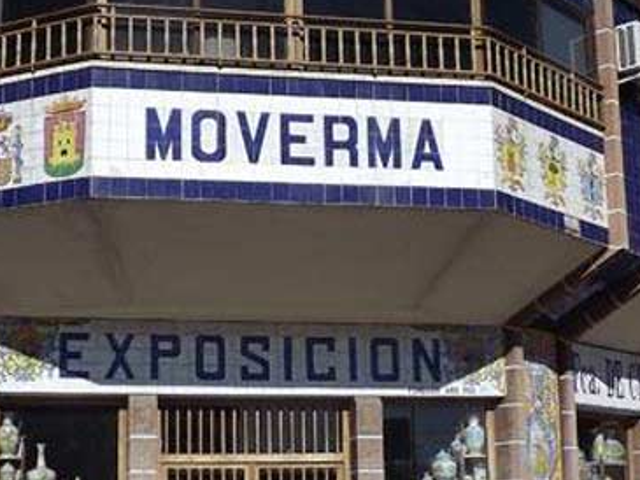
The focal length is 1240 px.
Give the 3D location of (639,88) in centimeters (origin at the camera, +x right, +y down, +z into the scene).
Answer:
(360, -170, 1453)

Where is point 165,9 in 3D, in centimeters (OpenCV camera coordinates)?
(-145, -215, 1173)

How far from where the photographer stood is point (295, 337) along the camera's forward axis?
12.9 meters

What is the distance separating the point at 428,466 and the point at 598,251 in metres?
2.93

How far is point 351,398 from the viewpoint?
13.0 metres

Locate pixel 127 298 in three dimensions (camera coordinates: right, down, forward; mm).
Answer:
(-1912, 582, 12221)

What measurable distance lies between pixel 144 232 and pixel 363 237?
210cm

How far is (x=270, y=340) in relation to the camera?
12.8 m

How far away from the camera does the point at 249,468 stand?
12.8 metres

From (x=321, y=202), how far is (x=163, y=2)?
8.17 ft

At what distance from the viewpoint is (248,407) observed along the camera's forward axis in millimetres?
12903

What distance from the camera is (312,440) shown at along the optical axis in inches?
512

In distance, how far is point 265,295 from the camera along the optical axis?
40.9ft

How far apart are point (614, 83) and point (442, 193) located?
11.6 feet

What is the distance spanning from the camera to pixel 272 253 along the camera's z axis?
1198 centimetres

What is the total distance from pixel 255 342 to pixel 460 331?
7.58ft

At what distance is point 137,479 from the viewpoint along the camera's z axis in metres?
12.2

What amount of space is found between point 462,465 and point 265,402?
7.73ft
